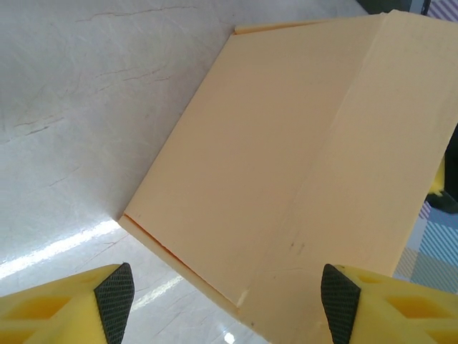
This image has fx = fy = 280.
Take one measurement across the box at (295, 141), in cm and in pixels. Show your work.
Actual span ≈ 14.0 cm
Edge pixels: (201, 84), (417, 215)
Span in pixels = √((417 − 201)² + (215 − 84)²) = 253 px
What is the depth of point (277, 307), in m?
0.10
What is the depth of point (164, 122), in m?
0.18
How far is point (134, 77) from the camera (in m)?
0.16
